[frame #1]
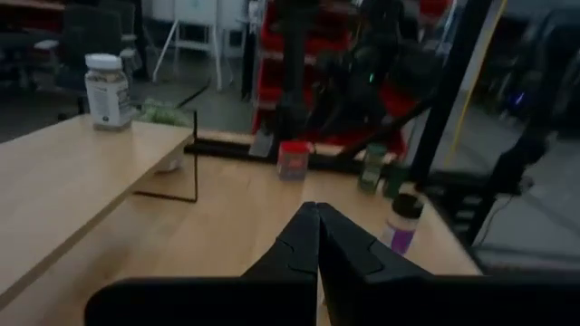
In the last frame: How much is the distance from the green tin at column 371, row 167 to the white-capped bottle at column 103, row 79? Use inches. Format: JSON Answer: {"value_in": 20.6}
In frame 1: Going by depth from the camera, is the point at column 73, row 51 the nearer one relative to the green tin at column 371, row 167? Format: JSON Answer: {"value": false}
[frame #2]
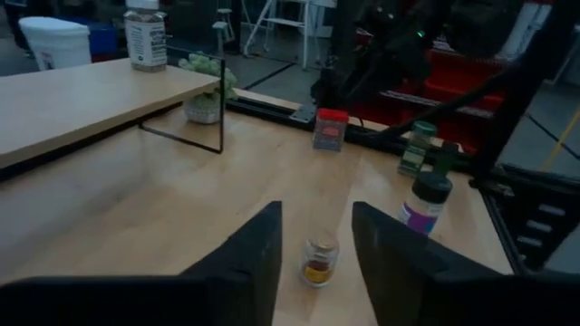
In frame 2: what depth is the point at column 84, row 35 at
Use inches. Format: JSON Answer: {"value_in": 94.8}
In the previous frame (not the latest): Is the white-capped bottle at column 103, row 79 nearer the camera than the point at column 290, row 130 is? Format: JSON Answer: {"value": true}
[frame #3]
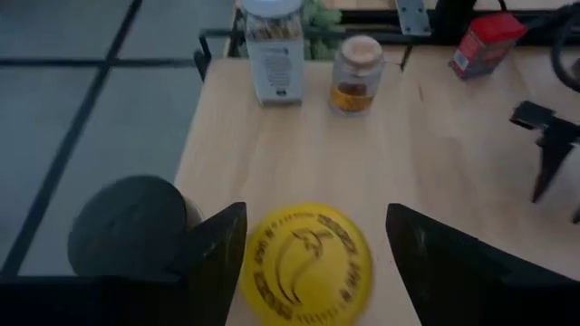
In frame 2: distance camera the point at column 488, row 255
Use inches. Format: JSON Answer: {"value_in": 16.8}
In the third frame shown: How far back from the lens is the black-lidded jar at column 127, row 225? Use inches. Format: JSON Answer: {"value_in": 4.1}
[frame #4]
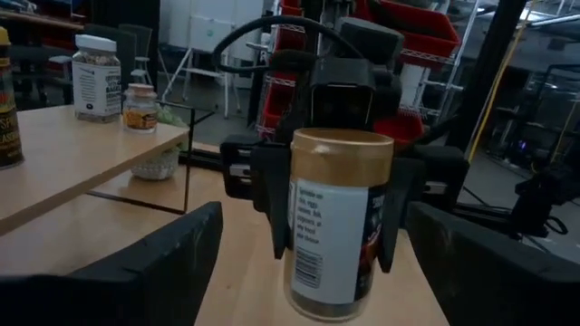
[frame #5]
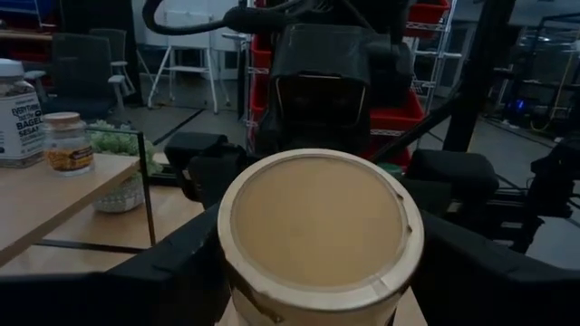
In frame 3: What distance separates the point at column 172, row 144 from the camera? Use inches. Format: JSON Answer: {"value_in": 55.4}
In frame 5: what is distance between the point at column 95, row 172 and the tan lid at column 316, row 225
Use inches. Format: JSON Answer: {"value_in": 12.5}
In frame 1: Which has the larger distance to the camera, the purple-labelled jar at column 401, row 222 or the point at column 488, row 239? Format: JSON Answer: {"value": "point at column 488, row 239"}
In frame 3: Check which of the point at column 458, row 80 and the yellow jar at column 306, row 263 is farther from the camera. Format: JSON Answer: {"value": "point at column 458, row 80"}
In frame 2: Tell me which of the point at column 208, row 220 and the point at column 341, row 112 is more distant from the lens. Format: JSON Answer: {"value": "point at column 341, row 112"}
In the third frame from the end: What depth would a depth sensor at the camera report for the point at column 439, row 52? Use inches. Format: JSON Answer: {"value_in": 19.4}
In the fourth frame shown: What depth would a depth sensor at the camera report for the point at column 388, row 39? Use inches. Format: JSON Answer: {"value_in": 9.9}
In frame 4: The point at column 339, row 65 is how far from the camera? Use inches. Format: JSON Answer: {"value_in": 8.3}
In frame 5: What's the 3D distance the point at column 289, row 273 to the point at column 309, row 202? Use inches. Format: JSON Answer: {"value_in": 0.9}
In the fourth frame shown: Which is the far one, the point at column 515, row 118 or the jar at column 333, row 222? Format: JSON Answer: {"value": "point at column 515, row 118"}
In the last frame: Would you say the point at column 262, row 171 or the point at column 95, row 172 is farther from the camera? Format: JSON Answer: {"value": "point at column 95, row 172"}
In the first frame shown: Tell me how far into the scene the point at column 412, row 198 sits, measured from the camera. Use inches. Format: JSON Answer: {"value_in": 17.5}
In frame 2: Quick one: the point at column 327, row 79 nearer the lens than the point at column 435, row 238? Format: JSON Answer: {"value": false}
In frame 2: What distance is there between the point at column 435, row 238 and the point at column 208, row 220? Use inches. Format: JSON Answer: {"value_in": 13.3}
